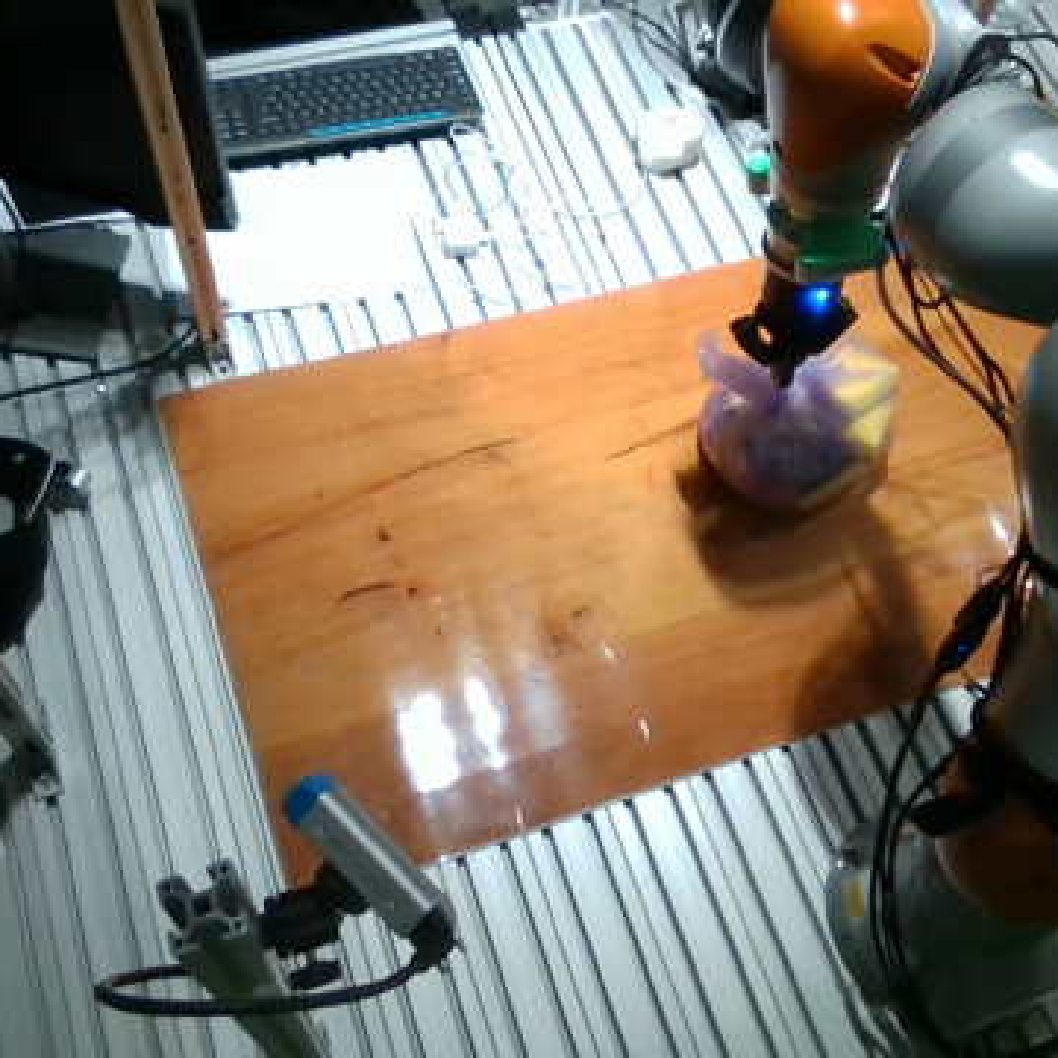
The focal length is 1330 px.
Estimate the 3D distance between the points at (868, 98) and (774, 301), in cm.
25.8
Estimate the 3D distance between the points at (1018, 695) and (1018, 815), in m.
0.084
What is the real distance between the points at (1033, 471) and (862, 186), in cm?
38.0
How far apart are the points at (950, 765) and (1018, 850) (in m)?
0.077
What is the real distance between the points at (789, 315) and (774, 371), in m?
0.084
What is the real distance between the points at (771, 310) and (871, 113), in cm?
26.1
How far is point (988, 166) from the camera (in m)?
0.870
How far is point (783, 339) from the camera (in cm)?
127.4
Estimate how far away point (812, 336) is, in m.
1.283
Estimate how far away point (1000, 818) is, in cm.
94.3
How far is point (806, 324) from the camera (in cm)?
127.5
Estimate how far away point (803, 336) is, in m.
1.290
